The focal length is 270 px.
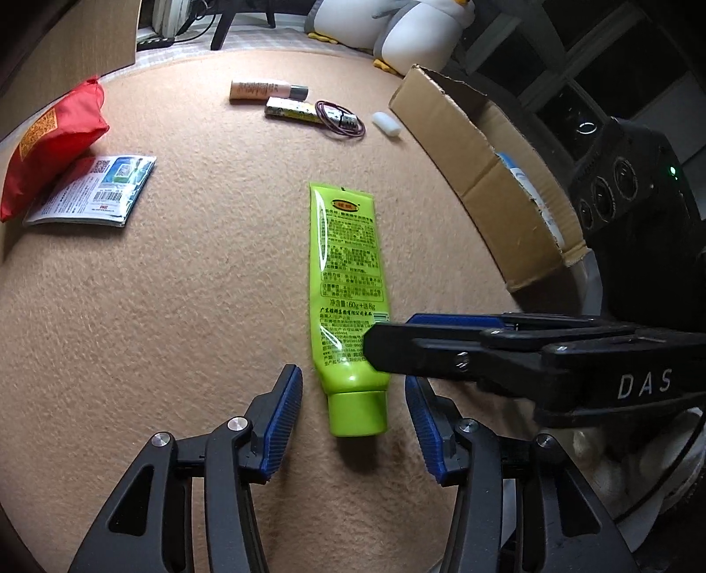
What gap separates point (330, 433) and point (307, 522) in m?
0.051

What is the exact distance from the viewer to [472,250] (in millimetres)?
215

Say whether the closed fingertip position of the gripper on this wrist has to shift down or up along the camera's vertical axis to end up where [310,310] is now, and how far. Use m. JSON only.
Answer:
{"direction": "up", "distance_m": 0.030}

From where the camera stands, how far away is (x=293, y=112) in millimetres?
182

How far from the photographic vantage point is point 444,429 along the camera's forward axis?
0.253 ft

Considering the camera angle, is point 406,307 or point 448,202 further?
point 448,202

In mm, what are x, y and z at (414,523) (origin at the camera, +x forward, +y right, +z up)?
(117, 35, -131)

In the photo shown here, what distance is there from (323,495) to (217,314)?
10.3cm

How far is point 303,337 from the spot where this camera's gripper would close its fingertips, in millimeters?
30

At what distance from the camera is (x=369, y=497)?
0.115 metres

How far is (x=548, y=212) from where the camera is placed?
258mm

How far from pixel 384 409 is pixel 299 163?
0.546 ft

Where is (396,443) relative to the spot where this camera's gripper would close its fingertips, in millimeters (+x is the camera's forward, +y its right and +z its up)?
(2, 23, -43)

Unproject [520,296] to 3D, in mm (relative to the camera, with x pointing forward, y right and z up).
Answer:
(226, 158, 4)

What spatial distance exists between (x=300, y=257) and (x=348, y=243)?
0.028 meters

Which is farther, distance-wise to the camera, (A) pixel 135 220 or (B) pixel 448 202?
(B) pixel 448 202

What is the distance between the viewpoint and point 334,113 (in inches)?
7.71

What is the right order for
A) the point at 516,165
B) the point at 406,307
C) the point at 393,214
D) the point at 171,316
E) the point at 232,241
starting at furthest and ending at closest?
the point at 516,165 → the point at 393,214 → the point at 406,307 → the point at 232,241 → the point at 171,316

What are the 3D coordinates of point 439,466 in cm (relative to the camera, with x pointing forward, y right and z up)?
(6.6, 2.5, -4.9)

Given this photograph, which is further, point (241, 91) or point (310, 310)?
point (241, 91)

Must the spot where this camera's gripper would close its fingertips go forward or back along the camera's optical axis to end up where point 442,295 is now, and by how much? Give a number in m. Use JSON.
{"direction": "forward", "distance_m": 0.051}

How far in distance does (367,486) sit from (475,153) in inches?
10.19

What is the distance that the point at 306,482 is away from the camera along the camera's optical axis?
0.353 ft

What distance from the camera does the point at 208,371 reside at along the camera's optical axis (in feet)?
0.359

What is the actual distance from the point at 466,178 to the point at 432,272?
0.109m

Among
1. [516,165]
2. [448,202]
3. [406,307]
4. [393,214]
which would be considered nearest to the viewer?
[406,307]

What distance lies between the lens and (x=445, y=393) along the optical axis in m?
0.155
